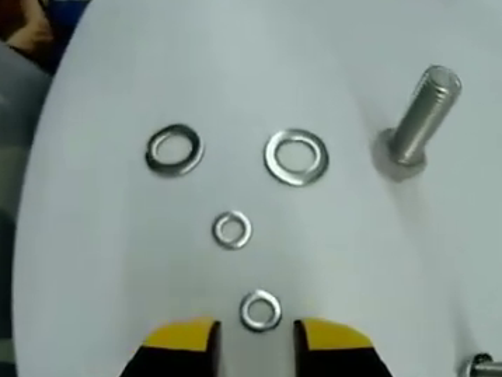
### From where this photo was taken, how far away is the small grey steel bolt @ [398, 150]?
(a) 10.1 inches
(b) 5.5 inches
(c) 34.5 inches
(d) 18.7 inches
b

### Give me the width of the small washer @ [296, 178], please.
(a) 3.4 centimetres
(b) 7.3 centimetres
a

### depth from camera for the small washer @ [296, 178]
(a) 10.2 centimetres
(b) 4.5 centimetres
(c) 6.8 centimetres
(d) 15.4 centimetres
d

